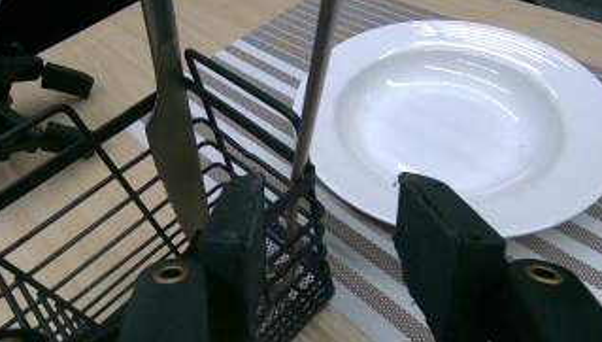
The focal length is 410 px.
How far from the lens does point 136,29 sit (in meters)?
0.463

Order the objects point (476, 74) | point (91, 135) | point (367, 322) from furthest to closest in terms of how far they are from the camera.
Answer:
point (476, 74)
point (367, 322)
point (91, 135)

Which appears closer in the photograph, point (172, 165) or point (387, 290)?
point (172, 165)

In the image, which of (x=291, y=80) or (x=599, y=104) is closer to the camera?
(x=599, y=104)

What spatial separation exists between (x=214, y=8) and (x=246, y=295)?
0.458 meters

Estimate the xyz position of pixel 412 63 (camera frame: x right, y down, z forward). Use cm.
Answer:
(9.1, -8.8, 33.9)

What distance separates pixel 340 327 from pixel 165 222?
14.0 centimetres

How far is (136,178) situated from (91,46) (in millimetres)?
222

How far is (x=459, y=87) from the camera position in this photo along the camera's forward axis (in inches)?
12.94

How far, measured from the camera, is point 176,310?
6.0cm

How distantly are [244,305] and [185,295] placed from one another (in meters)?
0.015

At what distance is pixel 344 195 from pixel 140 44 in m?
0.319

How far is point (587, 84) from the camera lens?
0.282 metres

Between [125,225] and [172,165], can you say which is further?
[125,225]

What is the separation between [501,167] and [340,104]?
0.392 ft

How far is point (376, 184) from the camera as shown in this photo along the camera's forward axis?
0.850ft

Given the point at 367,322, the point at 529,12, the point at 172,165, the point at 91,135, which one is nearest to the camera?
the point at 91,135

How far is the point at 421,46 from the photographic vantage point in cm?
33.8

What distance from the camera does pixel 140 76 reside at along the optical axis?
15.88 inches

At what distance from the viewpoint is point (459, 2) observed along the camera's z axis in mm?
427

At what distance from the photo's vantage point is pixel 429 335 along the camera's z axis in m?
0.220

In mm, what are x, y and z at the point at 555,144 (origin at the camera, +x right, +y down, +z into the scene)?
(164, -17, 265)

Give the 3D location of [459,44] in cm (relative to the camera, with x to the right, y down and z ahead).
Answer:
(12.8, -10.2, 33.3)
